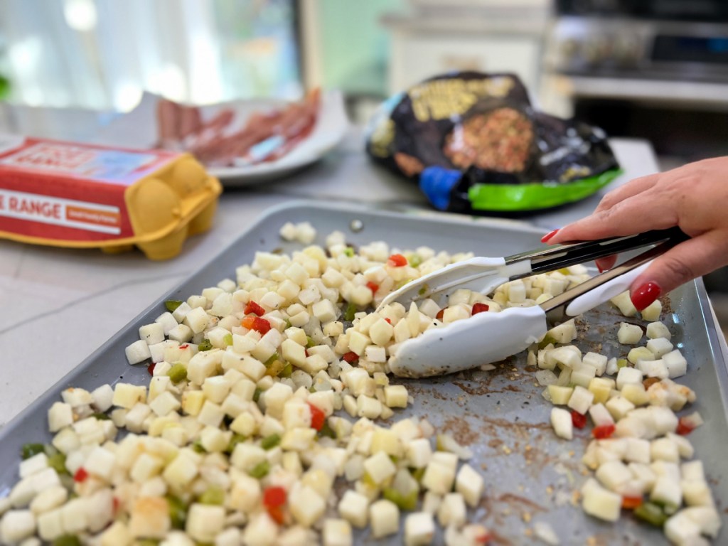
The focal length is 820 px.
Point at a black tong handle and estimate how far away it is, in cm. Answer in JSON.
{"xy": [594, 249], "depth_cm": 45.4}
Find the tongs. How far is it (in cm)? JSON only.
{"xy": [515, 321], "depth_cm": 42.3}
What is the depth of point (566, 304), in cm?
43.2
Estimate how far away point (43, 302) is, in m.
0.510
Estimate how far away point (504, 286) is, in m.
0.480
